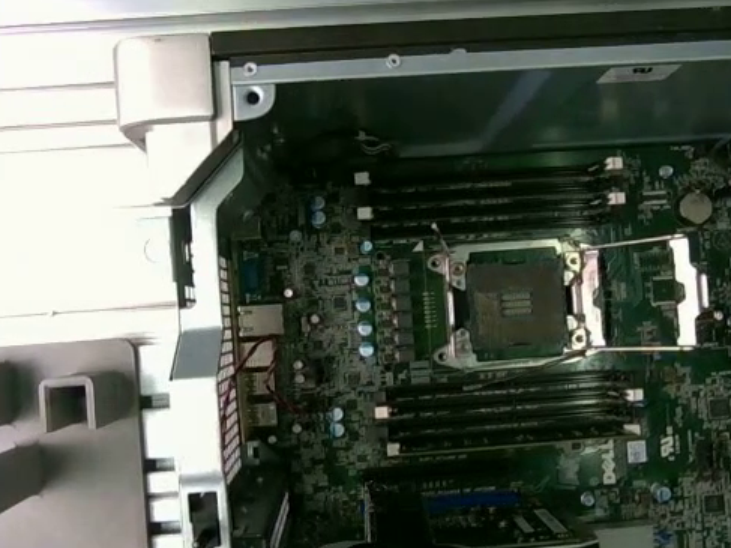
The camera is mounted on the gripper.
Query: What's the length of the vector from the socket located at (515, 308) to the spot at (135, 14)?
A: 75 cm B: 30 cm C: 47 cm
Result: B
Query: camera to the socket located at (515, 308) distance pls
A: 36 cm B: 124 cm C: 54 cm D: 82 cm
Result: A
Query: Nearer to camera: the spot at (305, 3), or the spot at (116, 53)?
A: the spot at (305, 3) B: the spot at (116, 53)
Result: B
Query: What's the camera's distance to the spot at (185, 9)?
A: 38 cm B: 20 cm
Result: A
